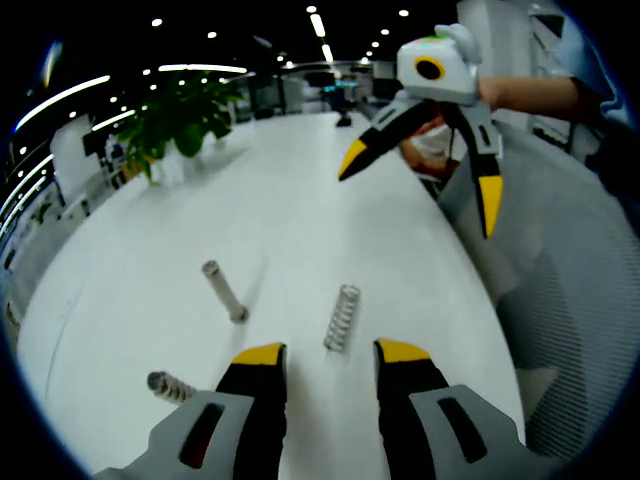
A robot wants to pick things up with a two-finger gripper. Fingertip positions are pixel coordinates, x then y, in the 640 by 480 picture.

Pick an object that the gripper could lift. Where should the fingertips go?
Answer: [[319, 312], [366, 322]]

